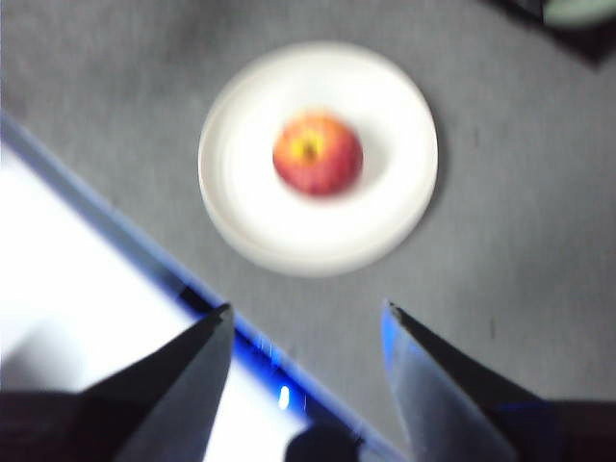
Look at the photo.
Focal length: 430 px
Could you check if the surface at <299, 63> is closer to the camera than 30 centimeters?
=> no
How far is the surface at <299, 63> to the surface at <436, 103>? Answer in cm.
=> 12.4 centimeters
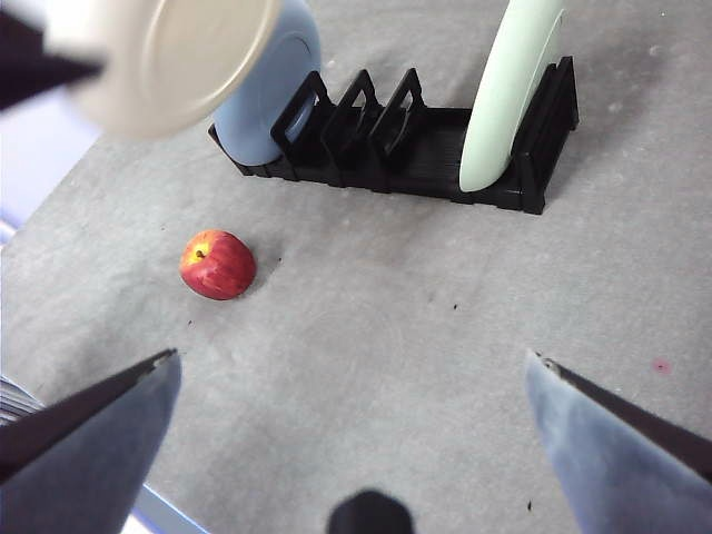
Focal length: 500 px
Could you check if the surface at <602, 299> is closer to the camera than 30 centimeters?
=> no
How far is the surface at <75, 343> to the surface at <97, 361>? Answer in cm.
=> 5.9 centimeters
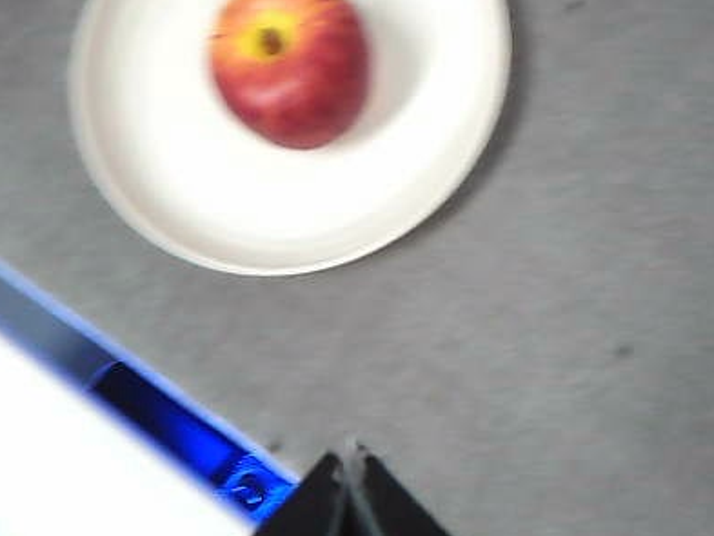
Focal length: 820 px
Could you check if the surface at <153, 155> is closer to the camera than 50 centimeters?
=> yes
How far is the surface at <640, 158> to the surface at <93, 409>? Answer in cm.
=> 27.9 centimeters
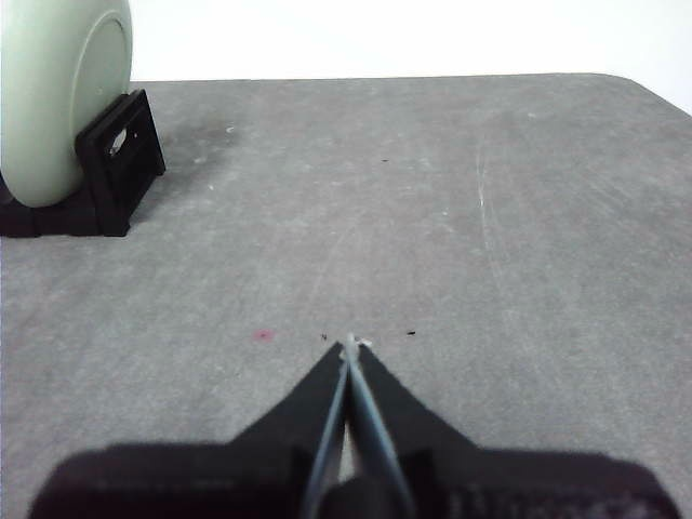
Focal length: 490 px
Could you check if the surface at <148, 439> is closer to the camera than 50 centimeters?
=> yes
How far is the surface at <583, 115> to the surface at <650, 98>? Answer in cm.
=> 11.8 centimeters
